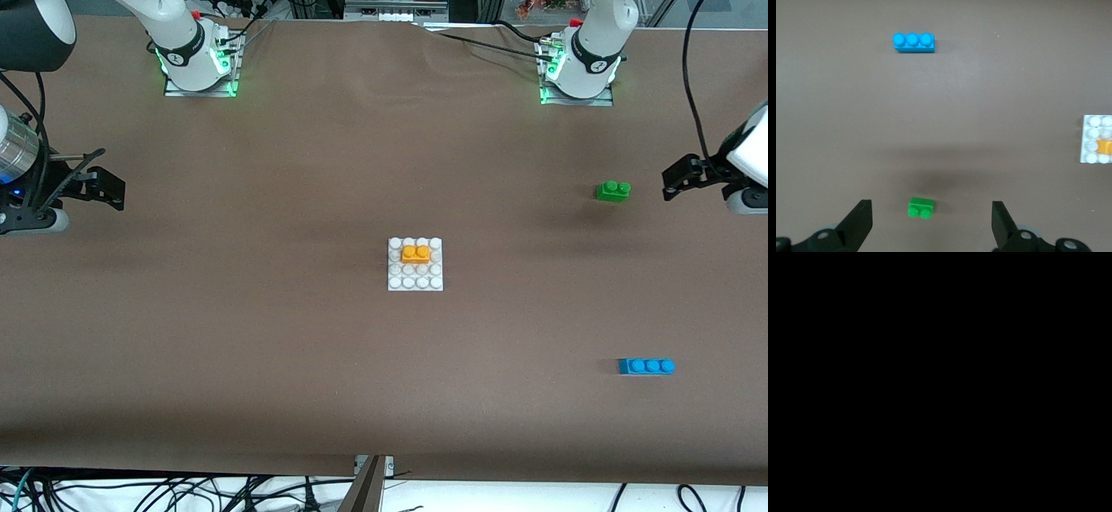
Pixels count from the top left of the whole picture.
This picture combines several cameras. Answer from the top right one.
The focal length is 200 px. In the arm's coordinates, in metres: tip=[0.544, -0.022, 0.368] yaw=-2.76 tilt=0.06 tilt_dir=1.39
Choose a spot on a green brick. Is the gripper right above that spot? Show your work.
Green brick: at (920, 207)
Going straight down, the gripper lands at: (946, 131)
Error right in the image ≈ -0.071 m
Error up in the image ≈ -0.192 m
Image right, in the arm's axes = (cos(yaw), sin(yaw)) = (cos(-2.76), sin(-2.76)) = (-0.928, -0.372)
Image up, in the arm's axes = (-sin(yaw), cos(yaw)) = (0.372, -0.928)
Move = error right * image right + error up * image up = -0.071 * (-0.928, -0.372) + (-0.192) * (0.372, -0.928) = (-0.006, 0.205) m
New position = tip + move = (0.544, -0.022) + (-0.006, 0.205) = (0.538, 0.183) m
Distance to move = sqrt((-0.006)^2 + 0.205^2) = 0.205 m
Lined up (within 0.02 m)? 0.205 >= 0.02, so no
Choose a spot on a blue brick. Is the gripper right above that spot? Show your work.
Blue brick: at (913, 42)
Going straight down, the gripper lands at: (946, 131)
Error right in the image ≈ -0.071 m
Error up in the image ≈ 0.217 m
Image right, in the arm's axes = (cos(yaw), sin(yaw)) = (cos(-2.76), sin(-2.76)) = (-0.928, -0.372)
Image up, in the arm's axes = (-sin(yaw), cos(yaw)) = (0.372, -0.928)
Move = error right * image right + error up * image up = -0.071 * (-0.928, -0.372) + 0.217 * (0.372, -0.928) = (0.147, -0.175) m
New position = tip + move = (0.544, -0.022) + (0.147, -0.175) = (0.691, -0.197) m
Distance to move = sqrt(0.147^2 + (-0.175)^2) = 0.229 m
Lined up (within 0.02 m)? 0.229 >= 0.02, so no
